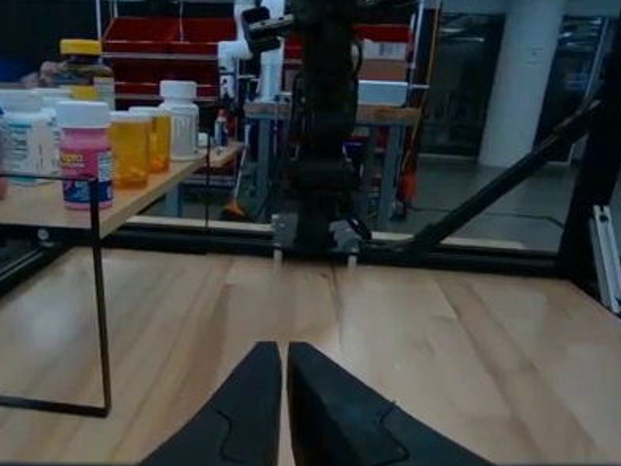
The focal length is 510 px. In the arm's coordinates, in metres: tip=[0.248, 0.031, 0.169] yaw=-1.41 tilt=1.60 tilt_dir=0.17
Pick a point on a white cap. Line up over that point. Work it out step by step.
White cap: pixel (79, 112)
Going straight down, the gripper lands: below the image
Gap right in the image ≈ -0.130 m
Gap up in the image ≈ 0.280 m
Image right, in the arm's axes = (cos(yaw), sin(yaw)) = (cos(-1.41), sin(-1.41)) = (0.160, -0.987)
Image up, in the arm's axes = (-sin(yaw), cos(yaw)) = (0.987, 0.160)
Move = gap right * image right + gap up * image up = -0.130 * (0.160, -0.987) + 0.280 * (0.987, 0.160) = (0.256, 0.173) m
Target = tip + move = (0.248, 0.031) + (0.256, 0.173) = (0.504, 0.204) m
Length of the move = sqrt(0.256^2 + 0.173^2) = 0.309 m
Lined up to begin with (within 0.02 m)? 0.309 >= 0.02, so no
